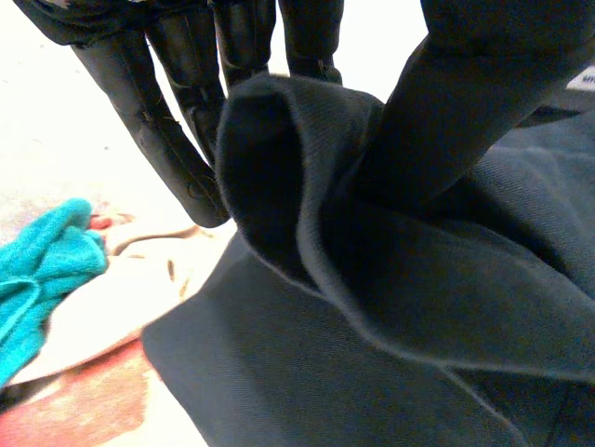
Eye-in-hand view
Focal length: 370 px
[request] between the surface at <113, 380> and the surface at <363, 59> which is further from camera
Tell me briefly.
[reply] My answer is the surface at <363, 59>.
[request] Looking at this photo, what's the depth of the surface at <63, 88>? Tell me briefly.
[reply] The surface at <63, 88> sits about 54.4 cm away.
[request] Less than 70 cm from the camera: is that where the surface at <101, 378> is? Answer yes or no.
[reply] yes
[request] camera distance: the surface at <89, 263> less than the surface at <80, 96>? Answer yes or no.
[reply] yes
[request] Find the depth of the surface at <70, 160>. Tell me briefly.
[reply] Depth: 58.6 cm.
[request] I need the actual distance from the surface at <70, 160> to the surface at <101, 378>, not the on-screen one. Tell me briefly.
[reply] Estimated: 41.3 cm.
